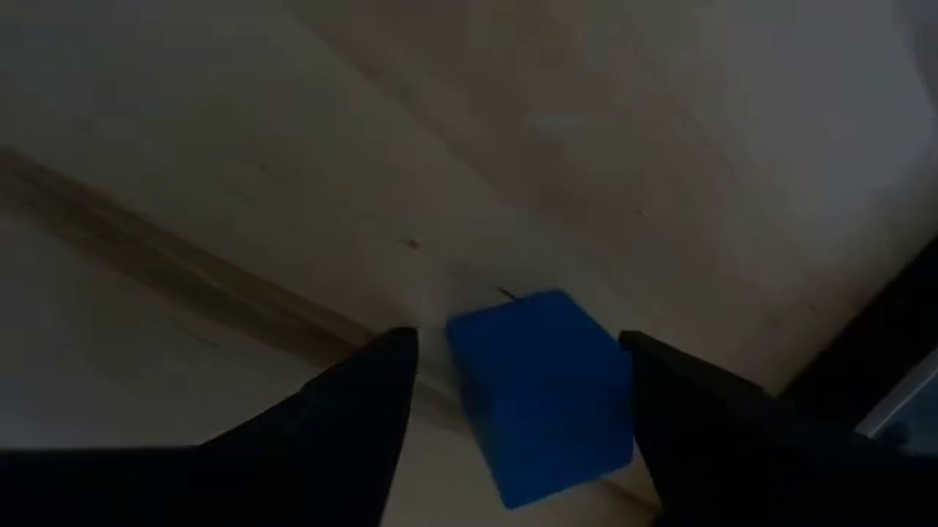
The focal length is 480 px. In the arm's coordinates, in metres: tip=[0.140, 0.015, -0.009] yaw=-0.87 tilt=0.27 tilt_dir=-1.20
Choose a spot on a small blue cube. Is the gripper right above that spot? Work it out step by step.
Small blue cube: at (541, 394)
Spot straight below the gripper: (519, 345)
Offset right in the picture ~ -0.004 m
Offset up in the picture ~ 0.005 m, ignoring height (the point only appears below the landing spot because of the viewpoint)
Picture right, in the arm's axes = (cos(yaw), sin(yaw)) = (cos(-0.87), sin(-0.87)) = (0.645, -0.764)
Picture up, in the arm's axes = (-sin(yaw), cos(yaw)) = (0.764, 0.645)
Move = offset right * picture right + offset up * picture up = -0.004 * (0.645, -0.764) + 0.005 * (0.764, 0.645) = (0.001, 0.006) m
Target = tip + move = (0.140, 0.015) + (0.001, 0.006) = (0.141, 0.021) m
Length of the move = sqrt(0.001**2 + 0.006**2) = 0.006 m
Lined up (within 0.02 m)? 0.006 < 0.02, so yes
